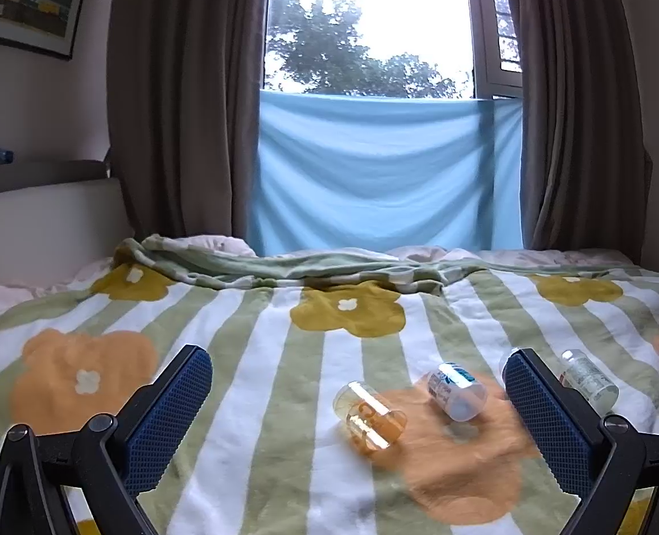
Prompt: If I'm looking through this camera, how far away is the point at [64, 221]?
1) 0.11 m 2) 0.79 m 3) 0.41 m 4) 0.21 m
Response: 2

Prompt: How far does the point at [478, 283] lie from the point of view of this shot?
1) 0.78 m 2) 1.25 m
Response: 1

Prompt: What depth would a depth sensor at the camera report for the point at [99, 222]?
1) 1.54 m 2) 0.95 m 3) 0.36 m 4) 0.58 m
Response: 2

Prompt: Range to the point at [536, 365]?
1) 0.79 m 2) 0.09 m 3) 0.18 m 4) 0.38 m
Response: 2

Prompt: Range to the point at [336, 83]?
1) 0.58 m 2) 0.84 m 3) 1.21 m
Response: 3

Prompt: Estimate depth: the point at [152, 233].
1) 2.56 m 2) 0.77 m 3) 1.15 m 4) 1.72 m
Response: 3

Prompt: Guess how far the point at [621, 177] is from the lens.
1) 0.63 m 2) 1.01 m 3) 0.25 m 4) 0.40 m
Response: 2

Prompt: I'd like to know the distance between the point at [64, 221] and the point at [336, 83].
1) 0.60 m 2) 1.06 m 3) 1.88 m
Response: 2

